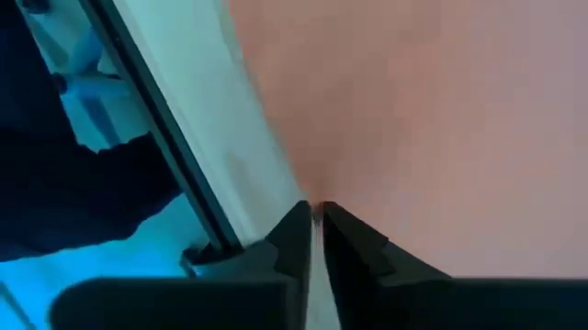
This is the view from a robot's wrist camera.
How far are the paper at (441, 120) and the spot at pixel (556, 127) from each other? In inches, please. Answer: 1.9
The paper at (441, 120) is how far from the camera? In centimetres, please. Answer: 14.2
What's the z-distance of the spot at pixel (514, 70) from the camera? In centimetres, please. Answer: 12.8
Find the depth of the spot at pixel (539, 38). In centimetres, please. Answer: 12.2
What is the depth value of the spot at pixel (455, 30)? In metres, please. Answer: 0.129
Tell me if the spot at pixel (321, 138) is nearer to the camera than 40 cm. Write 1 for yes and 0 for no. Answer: 1
